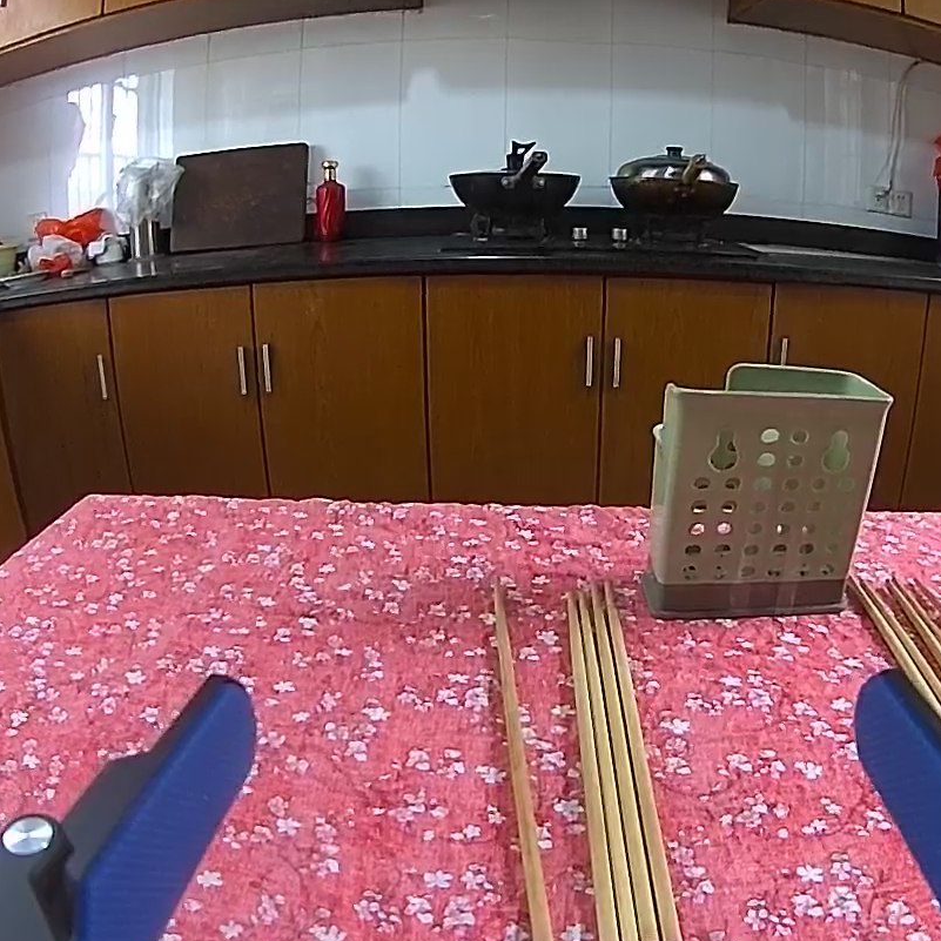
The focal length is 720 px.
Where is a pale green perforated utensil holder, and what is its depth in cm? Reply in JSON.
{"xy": [760, 496], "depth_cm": 40.6}
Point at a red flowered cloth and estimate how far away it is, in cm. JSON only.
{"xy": [329, 691], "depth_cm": 35.3}
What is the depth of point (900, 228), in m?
2.032
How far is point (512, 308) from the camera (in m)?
1.495
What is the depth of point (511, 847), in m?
0.265
